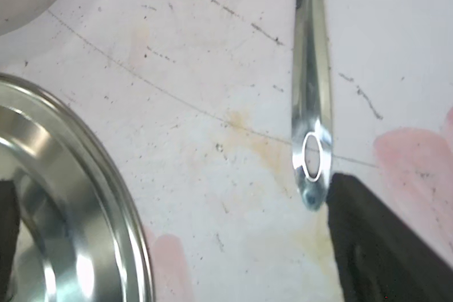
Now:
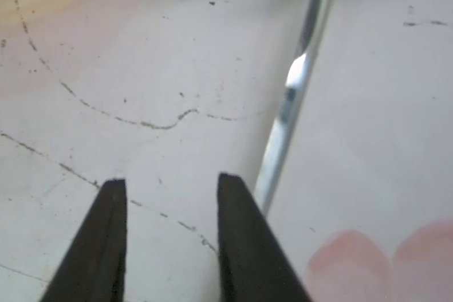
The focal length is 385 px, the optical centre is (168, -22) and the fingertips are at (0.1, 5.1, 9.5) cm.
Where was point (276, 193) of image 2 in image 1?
[420, 54]
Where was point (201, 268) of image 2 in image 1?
[357, 115]
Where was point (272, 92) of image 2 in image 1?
out of view
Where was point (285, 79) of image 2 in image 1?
out of view
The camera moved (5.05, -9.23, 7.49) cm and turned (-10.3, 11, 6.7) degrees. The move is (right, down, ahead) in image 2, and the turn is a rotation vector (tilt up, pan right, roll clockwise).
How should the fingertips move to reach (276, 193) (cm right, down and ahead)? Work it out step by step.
Match in image 1: (420, 54)
Lens distortion: small
Without the rotation = (420, 54) rotated by (10.3, -11, -6.7) degrees = (325, -43)
Disparity in y = -43 - 193 = -236 px
Pixels from centre = -43 - (-22) = -21 px
Depth = (focal length · move down - pixels from centre · move ahead) / disparity = (385 · (-9.23) - (-21) · 7.49) / (-236) = (-3553.55 - (-157.29)) / (-236) = -3396.26 / (-236) = 14.4 cm
Right of the camera ≈ 4.1 cm
Down from the camera ≈ 7.5 cm
Offset = (right, down, depth) - fingertips = (4.1, 7.5, 14.4) - (0.1, 5.1, 9.5) = (4.0, 2.4, 4.9) cm
If I closed now, would that point be between the fingertips? no
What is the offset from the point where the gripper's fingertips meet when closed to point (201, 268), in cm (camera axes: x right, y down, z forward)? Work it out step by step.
Match in image 1: (357, 115)
Lens distortion: small
Without the rotation = (357, 115) rotated by (10.3, -11, -6.7) degrees = (276, 18)
Disparity in y = 18 - 268 = -250 px
Pixels from centre = 18 - (-22) = 40 px
Depth = (focal length · move down - pixels from centre · move ahead) / disparity = (385 · (-9.23) - 40 · 7.49) / (-250) = (-3553.55 - 299.6) / (-250) = -3853.15 / (-250) = 15.4 cm
Right of the camera ≈ 1.3 cm
Down from the camera ≈ 10.8 cm
Offset = (right, down, depth) - fingertips = (1.3, 10.8, 15.4) - (0.1, 5.1, 9.5) = (1.2, 5.7, 5.9) cm
If I closed now, would that point be between the fingertips? no
